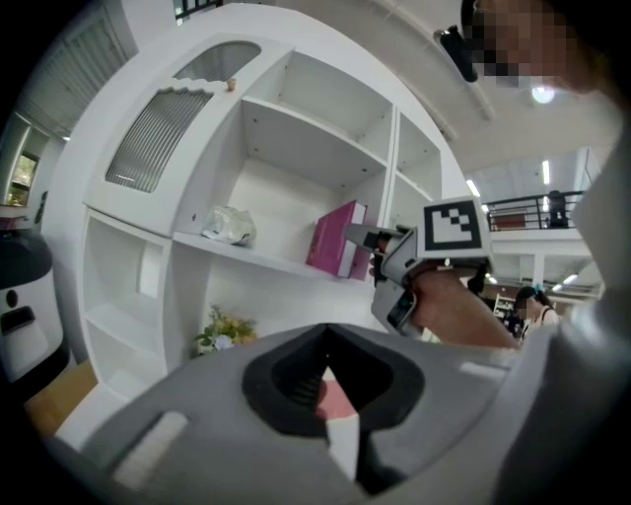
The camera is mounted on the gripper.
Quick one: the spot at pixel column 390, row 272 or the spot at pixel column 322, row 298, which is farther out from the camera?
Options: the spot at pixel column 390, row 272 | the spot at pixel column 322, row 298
the spot at pixel column 322, row 298
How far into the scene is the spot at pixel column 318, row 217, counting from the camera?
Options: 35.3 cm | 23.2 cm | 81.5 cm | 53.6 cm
53.6 cm
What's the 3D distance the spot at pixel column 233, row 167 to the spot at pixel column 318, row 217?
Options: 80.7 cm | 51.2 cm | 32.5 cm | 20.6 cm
32.5 cm
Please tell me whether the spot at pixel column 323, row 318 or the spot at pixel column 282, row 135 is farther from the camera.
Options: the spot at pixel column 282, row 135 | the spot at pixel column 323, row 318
the spot at pixel column 323, row 318
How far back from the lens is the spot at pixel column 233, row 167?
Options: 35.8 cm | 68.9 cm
35.8 cm
